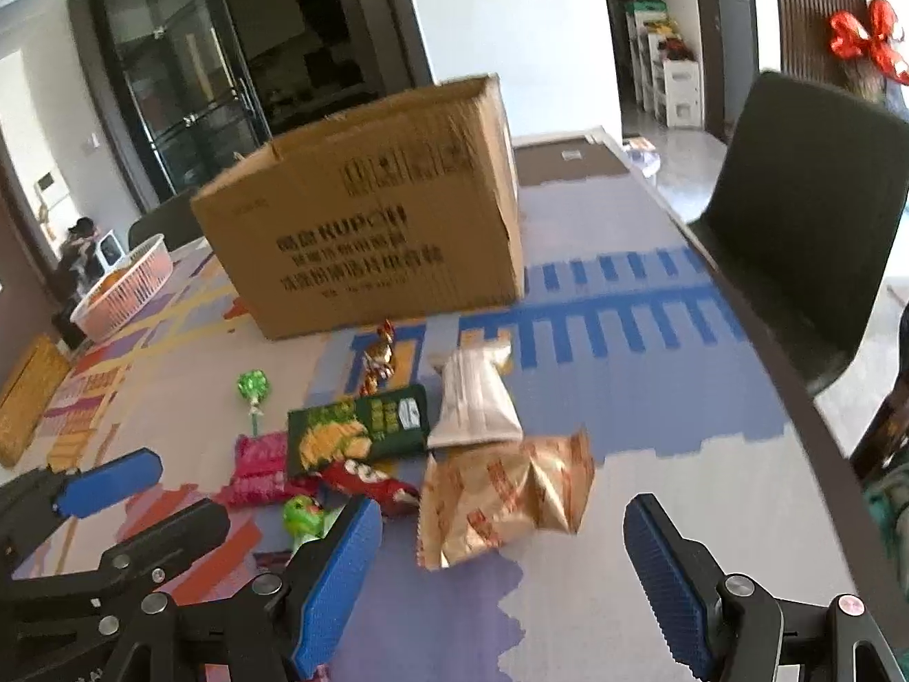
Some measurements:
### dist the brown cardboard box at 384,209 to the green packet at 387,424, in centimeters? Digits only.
13.5

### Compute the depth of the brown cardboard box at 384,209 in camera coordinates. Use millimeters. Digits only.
247

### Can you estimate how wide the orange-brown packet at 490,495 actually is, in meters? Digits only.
0.042

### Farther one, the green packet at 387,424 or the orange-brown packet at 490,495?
green packet

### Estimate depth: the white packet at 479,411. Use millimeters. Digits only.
223

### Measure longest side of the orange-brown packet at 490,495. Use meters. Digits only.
0.076

